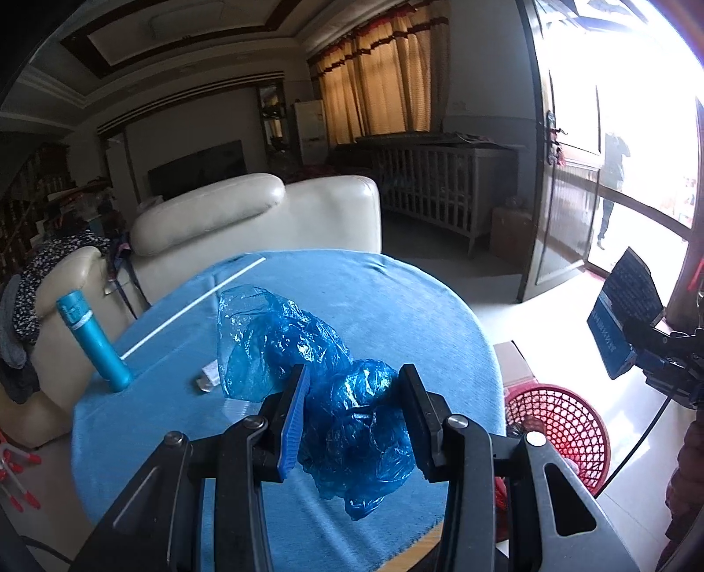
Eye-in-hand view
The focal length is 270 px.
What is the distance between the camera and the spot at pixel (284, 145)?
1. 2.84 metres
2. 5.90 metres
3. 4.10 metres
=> 3. 4.10 metres
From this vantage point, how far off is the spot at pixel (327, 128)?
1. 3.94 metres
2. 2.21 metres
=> 1. 3.94 metres
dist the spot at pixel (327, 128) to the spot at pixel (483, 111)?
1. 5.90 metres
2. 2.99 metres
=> 2. 2.99 metres
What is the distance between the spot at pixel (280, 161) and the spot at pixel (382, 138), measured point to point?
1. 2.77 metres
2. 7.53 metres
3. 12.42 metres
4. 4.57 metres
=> 1. 2.77 metres
